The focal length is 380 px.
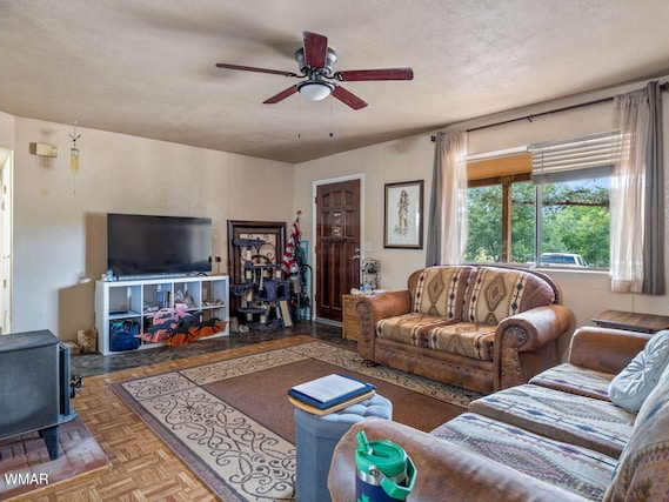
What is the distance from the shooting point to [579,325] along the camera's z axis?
3361mm

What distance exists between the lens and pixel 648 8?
2.10m

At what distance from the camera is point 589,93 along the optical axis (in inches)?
130

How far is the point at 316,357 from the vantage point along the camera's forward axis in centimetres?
401

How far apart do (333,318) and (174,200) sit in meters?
2.76

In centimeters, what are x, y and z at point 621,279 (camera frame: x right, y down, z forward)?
(228, 22, 308)

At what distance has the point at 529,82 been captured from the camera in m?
3.08

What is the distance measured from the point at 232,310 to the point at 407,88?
3.77 meters

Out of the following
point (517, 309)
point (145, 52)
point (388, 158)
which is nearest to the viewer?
point (145, 52)

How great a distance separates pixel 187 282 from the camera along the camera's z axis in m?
4.86

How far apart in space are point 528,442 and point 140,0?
2727mm

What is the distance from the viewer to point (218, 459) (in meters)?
2.14

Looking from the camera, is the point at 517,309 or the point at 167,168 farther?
the point at 167,168

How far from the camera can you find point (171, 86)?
10.3 feet

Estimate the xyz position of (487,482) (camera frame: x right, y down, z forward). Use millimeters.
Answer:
(338, 513, 856)

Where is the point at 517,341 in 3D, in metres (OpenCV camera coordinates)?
(1.27, 0.63, 2.69)

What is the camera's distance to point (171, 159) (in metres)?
4.99

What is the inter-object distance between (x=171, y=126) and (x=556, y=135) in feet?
12.9

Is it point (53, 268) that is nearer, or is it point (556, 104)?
point (556, 104)

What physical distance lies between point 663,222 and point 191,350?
14.8 ft

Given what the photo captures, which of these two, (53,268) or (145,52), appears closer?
(145,52)

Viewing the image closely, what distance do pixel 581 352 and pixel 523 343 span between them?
392mm

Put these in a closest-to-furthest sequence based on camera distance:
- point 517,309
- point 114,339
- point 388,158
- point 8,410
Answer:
point 8,410
point 517,309
point 114,339
point 388,158
